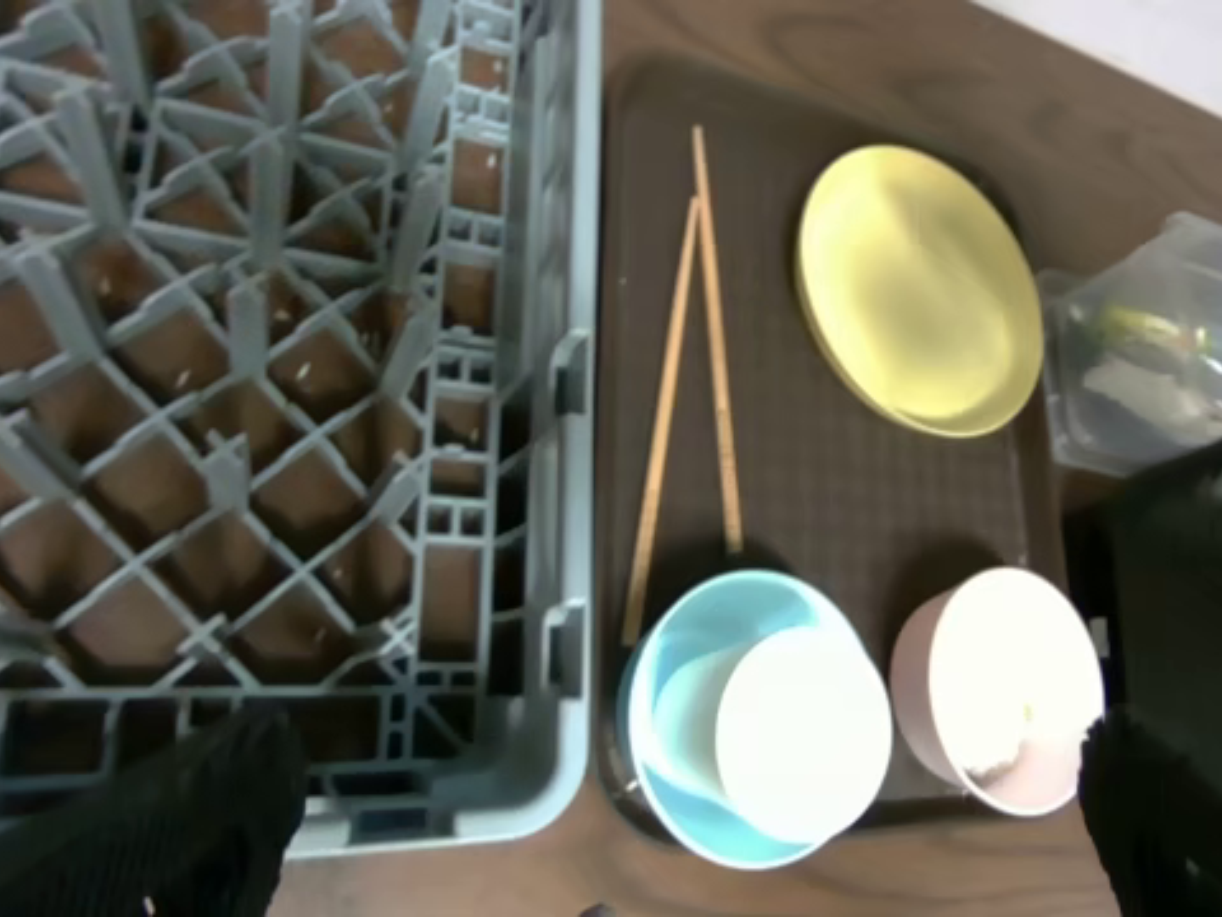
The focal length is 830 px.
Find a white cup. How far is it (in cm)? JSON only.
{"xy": [770, 709], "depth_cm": 30.6}
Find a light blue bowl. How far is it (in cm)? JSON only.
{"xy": [742, 607], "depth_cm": 35.7}
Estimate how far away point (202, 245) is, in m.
0.321
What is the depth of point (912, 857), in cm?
41.9
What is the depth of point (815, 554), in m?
0.432
